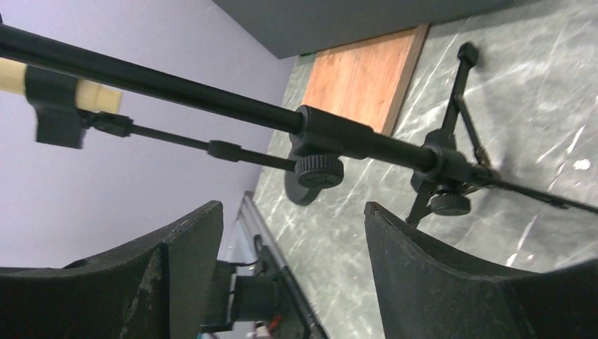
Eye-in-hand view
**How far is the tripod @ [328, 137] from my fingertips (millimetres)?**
38 mm

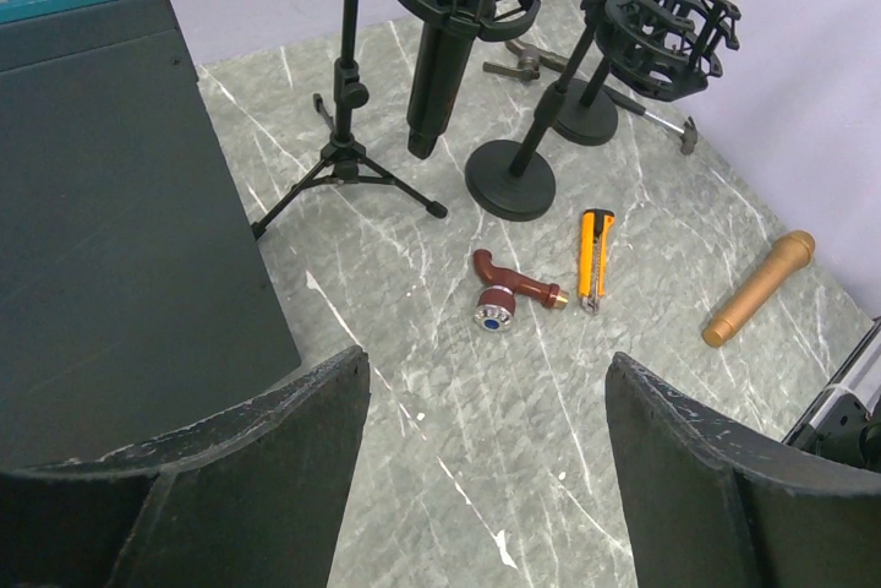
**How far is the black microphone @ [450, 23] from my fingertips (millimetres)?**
208 mm

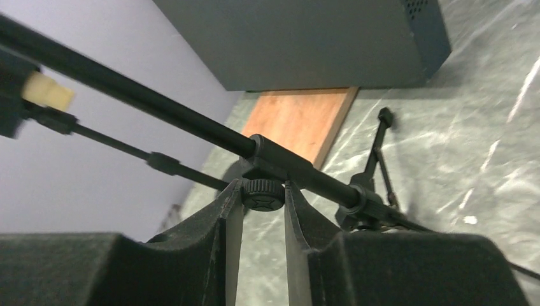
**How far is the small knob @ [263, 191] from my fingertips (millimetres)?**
18 mm

